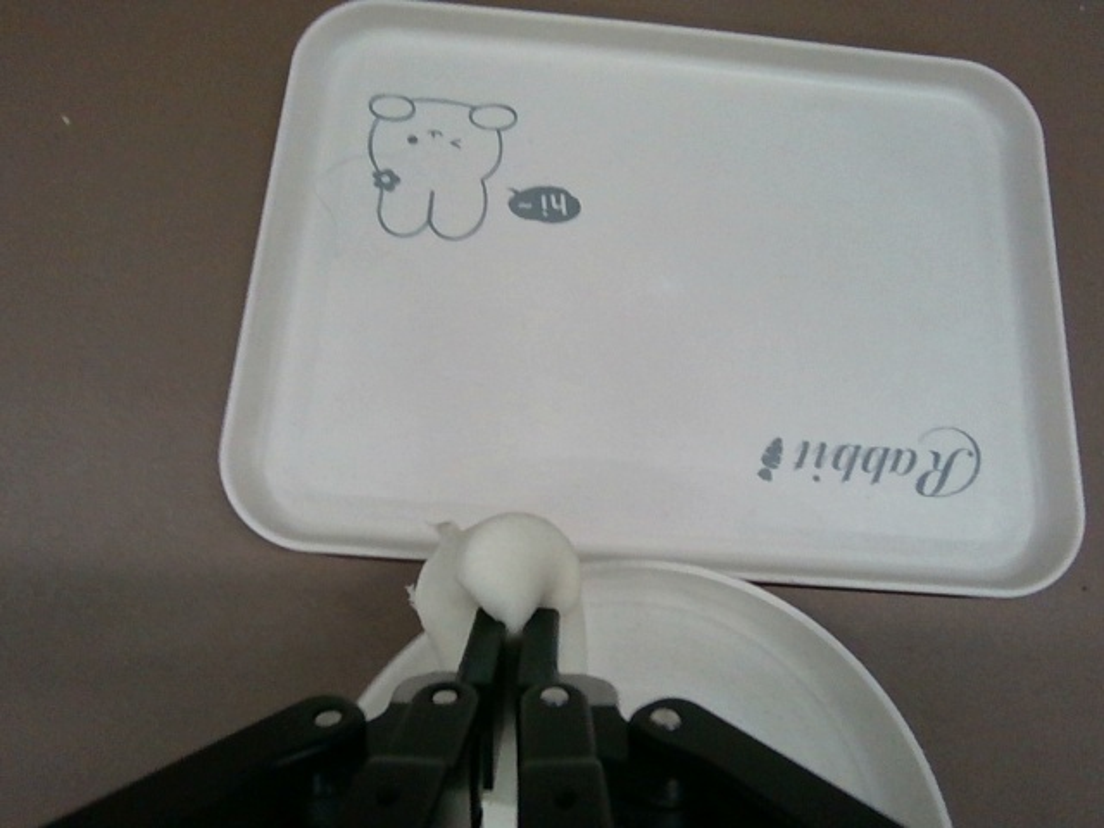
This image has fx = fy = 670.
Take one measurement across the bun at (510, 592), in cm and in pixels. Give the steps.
Physical span ≈ 4.5 cm
Opposite edges: (413, 592), (580, 592)
Span in the image = 580 - 413 = 167 px
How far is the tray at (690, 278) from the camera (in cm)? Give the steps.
Physical span ≈ 31.0 cm
Opposite edges: (253, 268), (1064, 326)
Span in the image = √((1064 - 253)² + (326 - 268)²) = 813 px
Depth = focal length × physical span / span in the image = 670 × 31.0 / 813 = 25.5 cm
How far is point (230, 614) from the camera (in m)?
0.224
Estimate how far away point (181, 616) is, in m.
0.223
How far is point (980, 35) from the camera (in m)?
0.296
